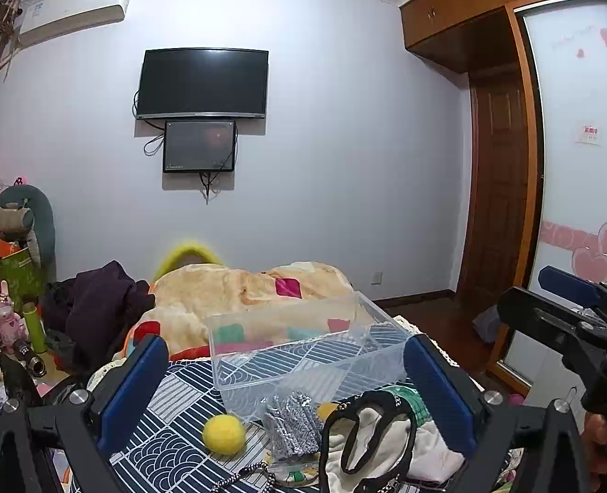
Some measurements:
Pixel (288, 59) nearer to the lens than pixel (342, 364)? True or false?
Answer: false
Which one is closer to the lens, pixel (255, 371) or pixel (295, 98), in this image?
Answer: pixel (255, 371)
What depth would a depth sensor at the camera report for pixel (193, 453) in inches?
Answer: 9.4 in
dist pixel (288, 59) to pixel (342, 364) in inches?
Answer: 70.0 in
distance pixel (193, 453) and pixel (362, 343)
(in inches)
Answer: 12.7 in
